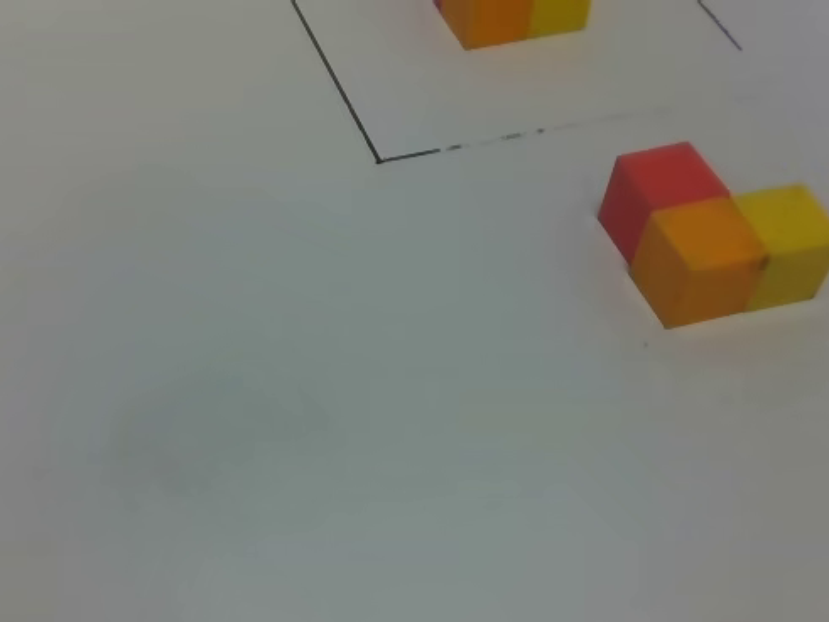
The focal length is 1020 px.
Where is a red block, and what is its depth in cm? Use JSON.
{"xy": [672, 176], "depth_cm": 47.8}
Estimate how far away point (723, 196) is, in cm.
46.8
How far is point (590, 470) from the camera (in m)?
0.42
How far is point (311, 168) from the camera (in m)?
0.53
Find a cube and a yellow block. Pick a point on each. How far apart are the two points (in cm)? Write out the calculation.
Cube: pixel (701, 257), depth ≈ 44.5 cm
Yellow block: pixel (802, 240), depth ≈ 45.0 cm
Gap across the image ≈ 4.6 cm
Depth gap = 45.0 - 44.5 = 0.5 cm
Total distance = √(gap across the image² + depth gap²) = √(4.6² + 0.5²) = 4.6 cm
